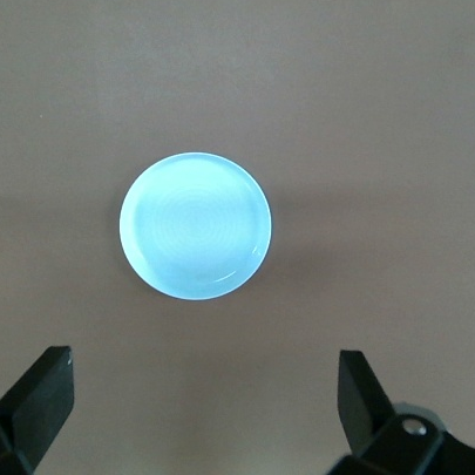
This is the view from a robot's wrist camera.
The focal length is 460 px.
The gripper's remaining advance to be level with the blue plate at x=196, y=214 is 16 inches.
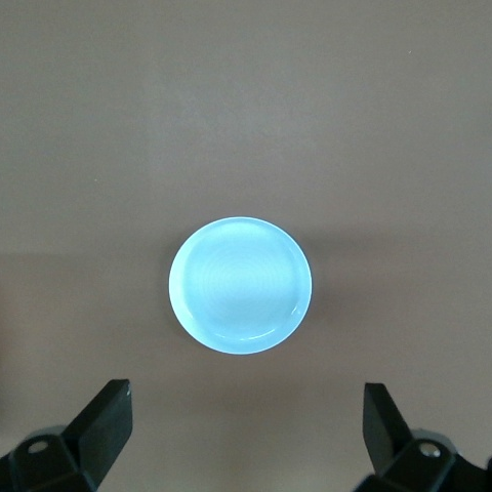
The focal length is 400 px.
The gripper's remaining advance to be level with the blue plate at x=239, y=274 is 14 inches.
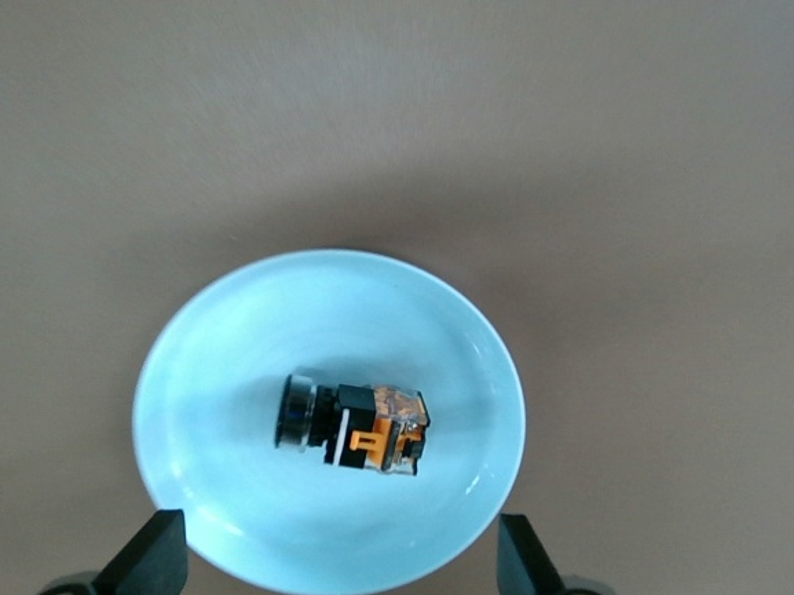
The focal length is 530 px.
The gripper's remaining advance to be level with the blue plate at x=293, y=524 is 5 inches.
